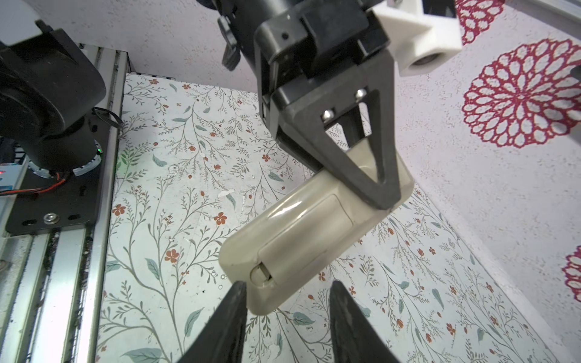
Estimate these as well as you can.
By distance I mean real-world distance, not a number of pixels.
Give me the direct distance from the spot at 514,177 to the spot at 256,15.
657 millimetres
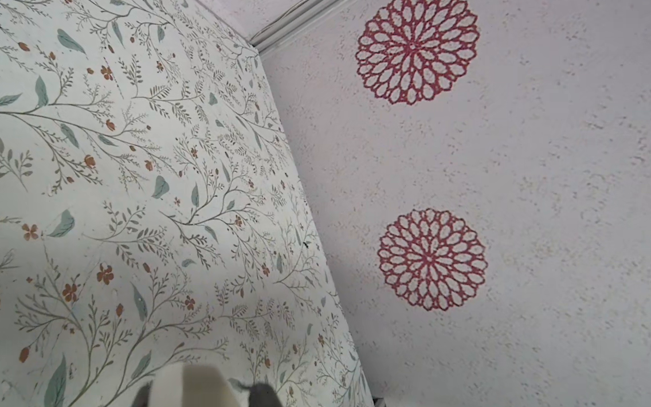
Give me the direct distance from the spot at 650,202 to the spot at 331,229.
453 millimetres
